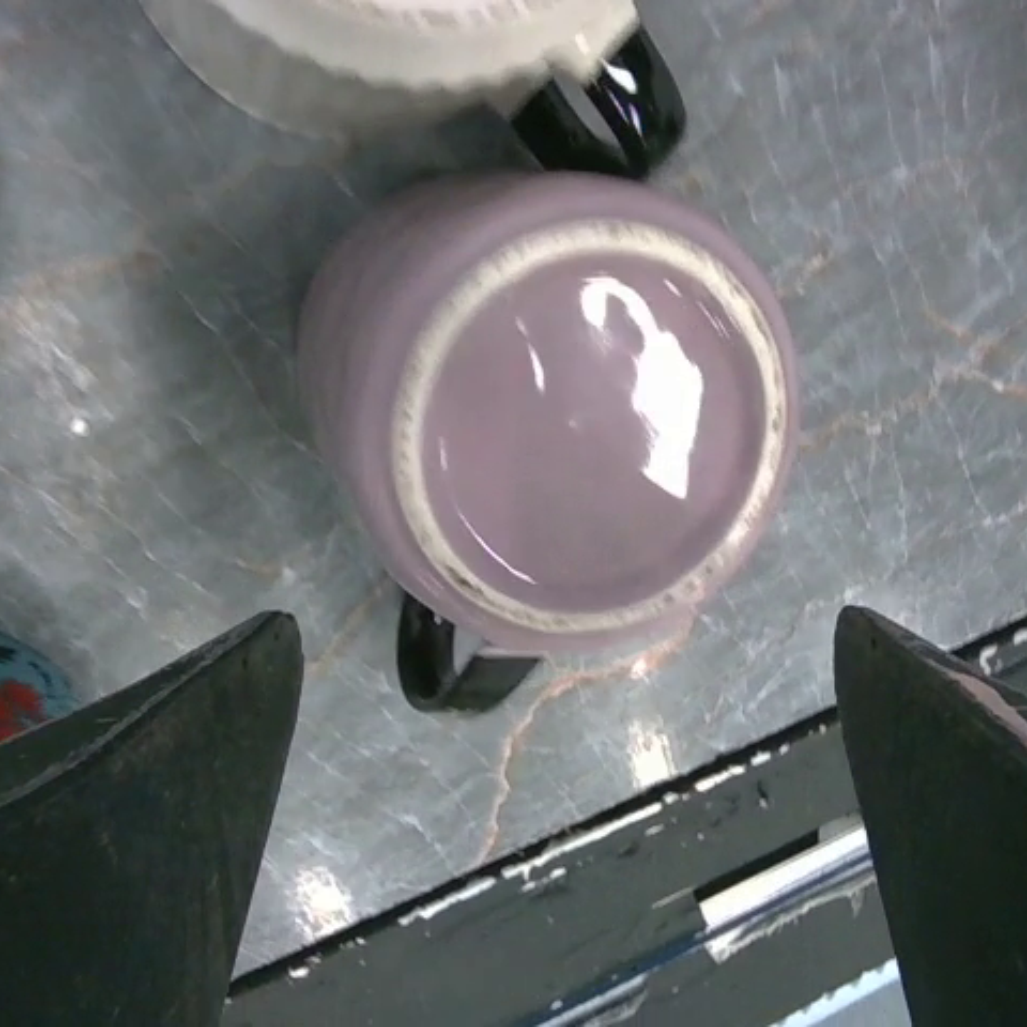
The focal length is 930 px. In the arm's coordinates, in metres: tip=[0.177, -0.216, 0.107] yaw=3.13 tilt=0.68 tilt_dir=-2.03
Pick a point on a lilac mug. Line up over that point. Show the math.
Lilac mug: at (544, 351)
Where the gripper would land: (540, 605)
Offset right in the picture: about 0.002 m
Offset up in the picture: about 0.043 m
Picture right, in the arm's axes = (cos(yaw), sin(yaw)) = (cos(3.13), sin(3.13)) = (-1.000, 0.012)
Picture up, in the arm's axes = (-sin(yaw), cos(yaw)) = (-0.012, -1.000)
Move = offset right * picture right + offset up * picture up = 0.002 * (-1.000, 0.012) + 0.043 * (-0.012, -1.000) = (-0.003, -0.043) m
Target = tip + move = (0.177, -0.216) + (-0.003, -0.043) = (0.174, -0.259) m
Distance to move = sqrt((-0.003)^2 + (-0.043)^2) = 0.043 m
Lined up before moving (within 0.02 m)? 0.043 >= 0.02, so no
